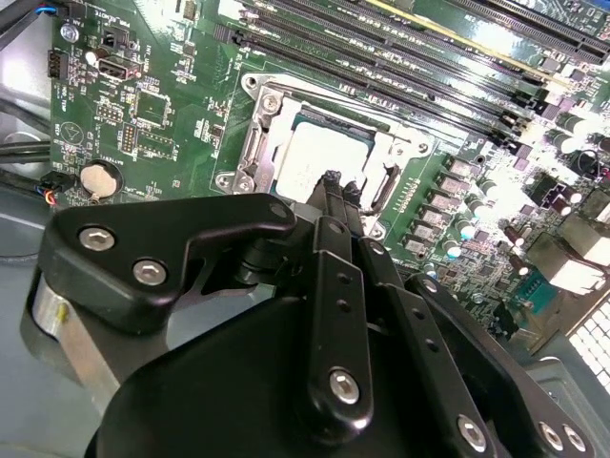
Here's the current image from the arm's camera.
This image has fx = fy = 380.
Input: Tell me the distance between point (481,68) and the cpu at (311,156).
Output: 0.090 m
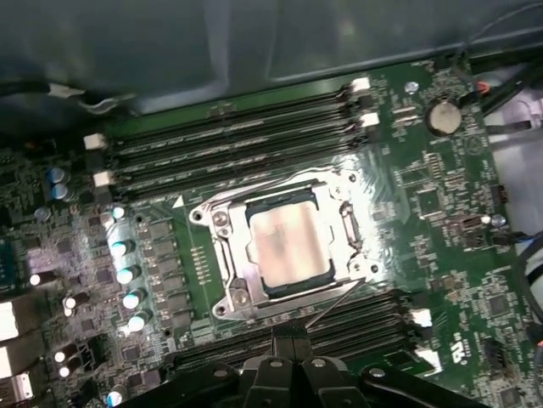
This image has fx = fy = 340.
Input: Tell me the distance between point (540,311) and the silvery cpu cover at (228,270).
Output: 0.193 m
